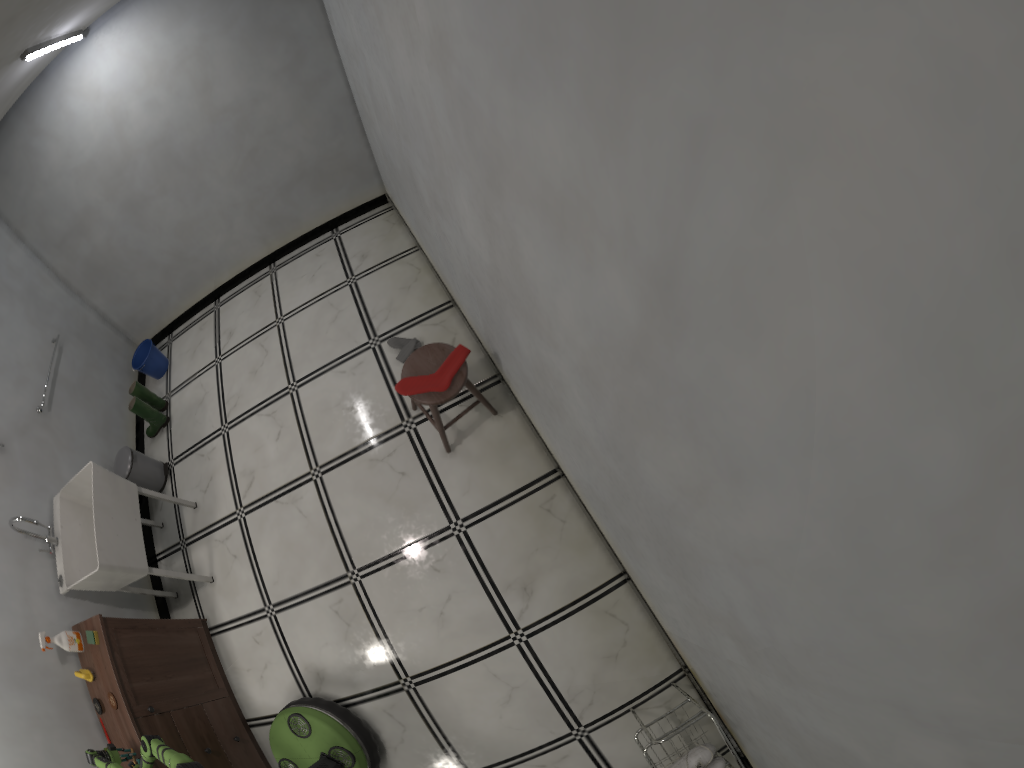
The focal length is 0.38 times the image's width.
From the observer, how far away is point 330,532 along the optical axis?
5.742 feet

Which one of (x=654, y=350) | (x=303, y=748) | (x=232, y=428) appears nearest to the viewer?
(x=654, y=350)

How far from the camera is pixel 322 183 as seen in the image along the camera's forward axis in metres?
2.373

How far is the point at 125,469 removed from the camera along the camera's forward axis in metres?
1.545

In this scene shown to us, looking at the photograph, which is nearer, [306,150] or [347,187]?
[306,150]

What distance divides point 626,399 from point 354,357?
6.161 feet

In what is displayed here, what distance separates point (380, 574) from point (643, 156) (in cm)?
191.9

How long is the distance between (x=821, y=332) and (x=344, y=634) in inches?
83.06

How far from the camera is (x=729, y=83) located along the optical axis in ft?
0.694

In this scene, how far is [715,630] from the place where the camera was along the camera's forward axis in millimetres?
815

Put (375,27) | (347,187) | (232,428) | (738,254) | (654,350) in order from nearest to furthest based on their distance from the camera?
(738,254)
(654,350)
(375,27)
(232,428)
(347,187)

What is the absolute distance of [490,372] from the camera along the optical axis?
2.090 meters

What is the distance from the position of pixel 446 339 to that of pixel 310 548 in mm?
1396

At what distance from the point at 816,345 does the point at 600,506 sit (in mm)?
1226

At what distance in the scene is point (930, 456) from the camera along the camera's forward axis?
180mm

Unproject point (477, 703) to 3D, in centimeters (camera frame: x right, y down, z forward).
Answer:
(-16.0, 147.8, 135.8)

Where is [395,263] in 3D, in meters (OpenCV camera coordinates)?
(-0.805, -0.832, 2.504)

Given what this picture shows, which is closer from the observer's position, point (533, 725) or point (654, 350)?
point (654, 350)

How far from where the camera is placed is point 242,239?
2.327 meters

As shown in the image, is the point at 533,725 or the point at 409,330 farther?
the point at 409,330

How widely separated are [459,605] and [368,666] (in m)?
0.591

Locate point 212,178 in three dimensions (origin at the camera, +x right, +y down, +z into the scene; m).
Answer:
(-2.038, -1.398, 1.811)

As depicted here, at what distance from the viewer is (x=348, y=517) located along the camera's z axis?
1.783m
